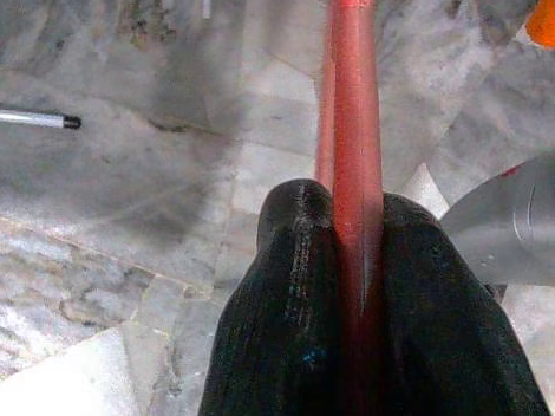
1. From the camera's point of view, is the surface at 397,4 or the surface at 443,145 farther away? Use a full sentence.
Between the surface at 443,145 and the surface at 397,4, the more distant from the lens is the surface at 397,4.
2. At what distance from the camera does the surface at 110,142 appear? Use m. Use a full sentence.
The surface at 110,142 has a depth from the camera of 0.970 m.
3. Looking at this photo, what's the depth of the surface at 167,213? Use m. Use a full sentence.
In camera coordinates, the surface at 167,213 has a depth of 0.903 m.
4. In this picture, how far from the camera is the surface at 64,264? Use m. Use a full sentence.
Relative to the camera, the surface at 64,264 sits at a depth of 0.874 m.
5. Where along the depth axis is the surface at 208,225, counting from the camera? Use m. Use a full sentence.
The camera is separated from the surface at 208,225 by 0.891 m.
6. Estimate how far the surface at 64,264 lies from the surface at 208,225 in the physical scene. Use m. Use a full sentence.
The surface at 208,225 and the surface at 64,264 sit about 0.257 m from each other.
7. Kindly provide the distance between the surface at 110,142 and the surface at 443,145. Use m. Use a full sentence.
The surface at 443,145 lies at a distance from the surface at 110,142 of about 0.672 m.
8. Can you tell how far the surface at 232,177 is from the camera? Use m. Use a full sentence.
Looking through the camera, the surface at 232,177 is about 0.930 m away.
